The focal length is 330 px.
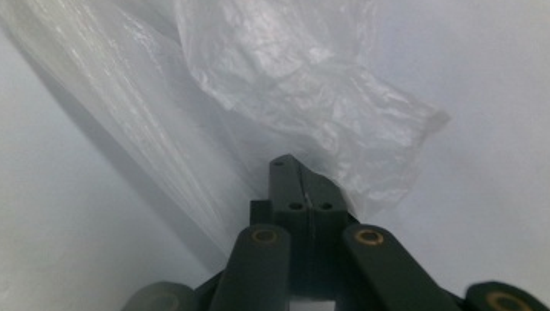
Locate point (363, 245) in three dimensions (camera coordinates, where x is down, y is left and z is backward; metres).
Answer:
(0.018, -0.018, -0.066)

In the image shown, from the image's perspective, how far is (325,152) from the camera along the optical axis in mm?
105

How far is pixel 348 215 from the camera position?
0.079 metres

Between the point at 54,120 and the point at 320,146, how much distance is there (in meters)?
0.084

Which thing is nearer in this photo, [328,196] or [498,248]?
[328,196]

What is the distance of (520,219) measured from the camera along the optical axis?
130mm

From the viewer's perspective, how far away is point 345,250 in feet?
0.220

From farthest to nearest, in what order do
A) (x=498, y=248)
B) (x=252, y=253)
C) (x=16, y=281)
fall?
(x=498, y=248), (x=16, y=281), (x=252, y=253)

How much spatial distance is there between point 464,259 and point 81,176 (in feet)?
0.460

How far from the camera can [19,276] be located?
0.301 ft

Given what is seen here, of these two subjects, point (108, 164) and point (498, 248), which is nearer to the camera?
point (108, 164)

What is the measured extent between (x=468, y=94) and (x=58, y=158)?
147 millimetres

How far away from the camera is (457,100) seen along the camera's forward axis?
13.0cm

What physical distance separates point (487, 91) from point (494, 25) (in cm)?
2.7

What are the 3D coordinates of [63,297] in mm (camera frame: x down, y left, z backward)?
(41, 61, -94)

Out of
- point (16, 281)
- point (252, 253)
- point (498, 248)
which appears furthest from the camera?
point (498, 248)

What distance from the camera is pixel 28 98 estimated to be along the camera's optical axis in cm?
10.0

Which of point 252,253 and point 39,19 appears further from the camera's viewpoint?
point 39,19

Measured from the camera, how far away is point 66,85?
0.308 ft

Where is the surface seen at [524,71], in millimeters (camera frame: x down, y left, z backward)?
(-33, -99, -134)

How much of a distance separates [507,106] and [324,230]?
0.104 m

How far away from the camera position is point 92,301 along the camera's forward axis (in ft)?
0.314

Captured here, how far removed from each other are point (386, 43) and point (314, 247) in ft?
0.275
